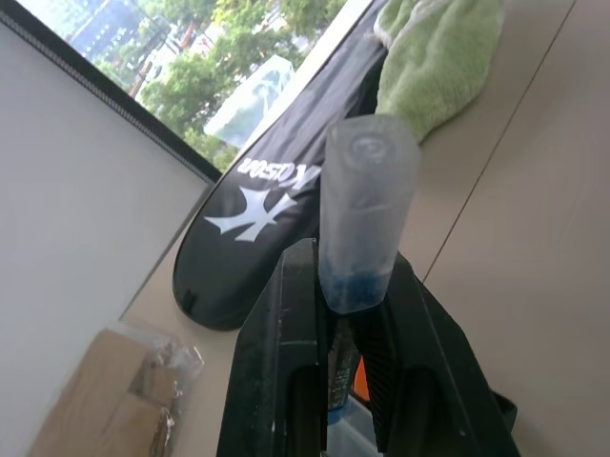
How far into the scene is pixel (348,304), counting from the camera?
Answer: The camera is 6.7 cm from pixel (348,304).
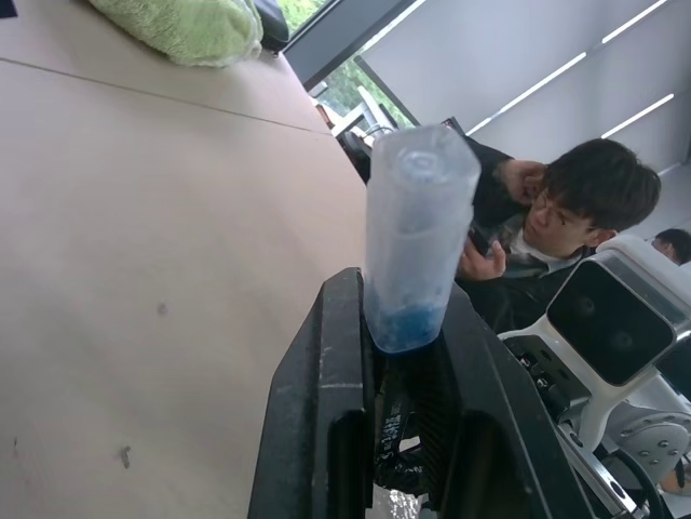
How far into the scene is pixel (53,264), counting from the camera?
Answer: The camera is 19.0 cm from pixel (53,264).
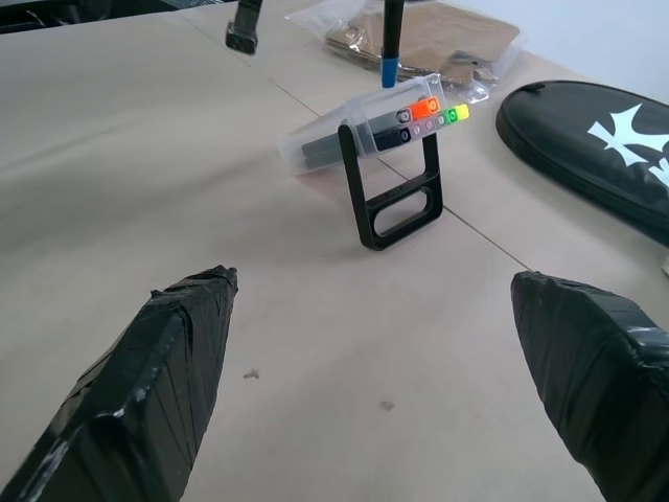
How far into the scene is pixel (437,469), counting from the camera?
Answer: The camera is 17.4 cm from pixel (437,469).
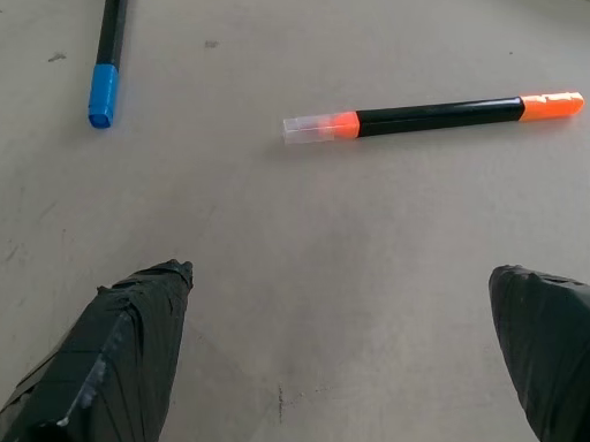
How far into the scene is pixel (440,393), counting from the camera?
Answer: The camera is 12.8 cm from pixel (440,393).
